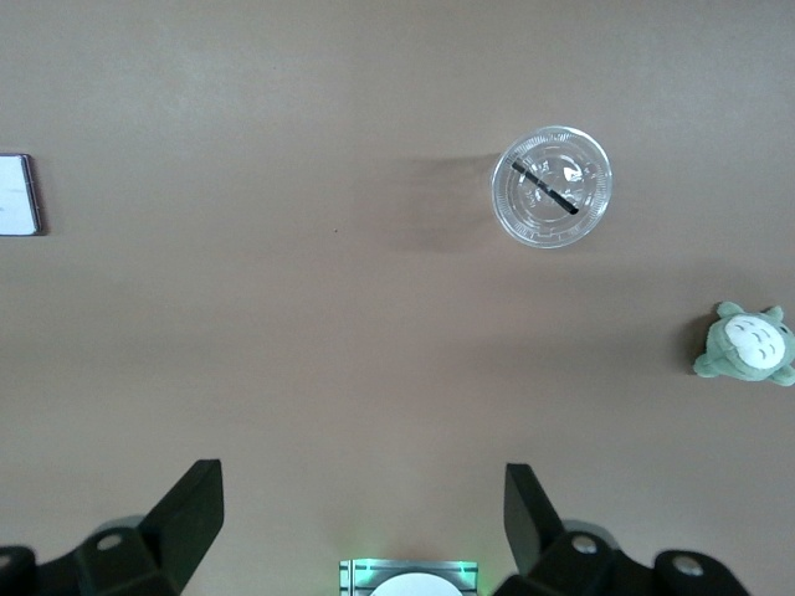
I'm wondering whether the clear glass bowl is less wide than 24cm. Yep
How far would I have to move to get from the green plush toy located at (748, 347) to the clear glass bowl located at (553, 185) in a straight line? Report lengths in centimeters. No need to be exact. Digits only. 32
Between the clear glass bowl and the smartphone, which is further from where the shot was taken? smartphone
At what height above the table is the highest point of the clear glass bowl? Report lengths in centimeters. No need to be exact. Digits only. 17
